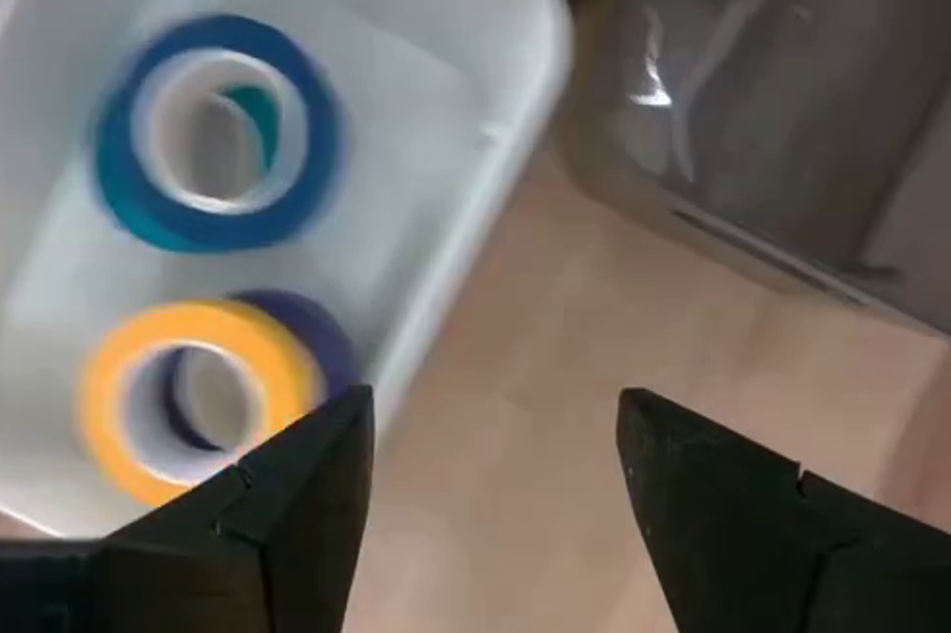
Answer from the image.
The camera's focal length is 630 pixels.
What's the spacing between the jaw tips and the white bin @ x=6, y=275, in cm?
19.1
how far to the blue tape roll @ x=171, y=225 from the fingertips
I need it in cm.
11.2
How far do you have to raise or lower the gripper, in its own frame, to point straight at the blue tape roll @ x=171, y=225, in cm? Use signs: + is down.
-2.2
